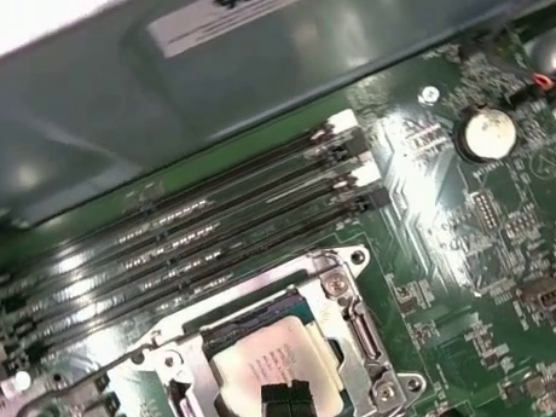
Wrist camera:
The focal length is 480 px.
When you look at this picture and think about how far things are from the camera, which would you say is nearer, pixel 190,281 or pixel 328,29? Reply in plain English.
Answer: Weighing pixel 190,281 against pixel 328,29 for camera distance, the nearer is pixel 328,29.
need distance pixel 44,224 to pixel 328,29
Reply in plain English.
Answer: A string stretched from pixel 44,224 to pixel 328,29 would measure 13.1 centimetres.
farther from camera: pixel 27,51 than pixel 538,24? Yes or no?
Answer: no
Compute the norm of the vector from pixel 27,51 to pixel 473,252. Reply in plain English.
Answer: The distance of pixel 27,51 from pixel 473,252 is about 17.7 centimetres.
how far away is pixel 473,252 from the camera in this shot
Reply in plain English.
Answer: The estimated depth of pixel 473,252 from the camera is 19.4 centimetres.
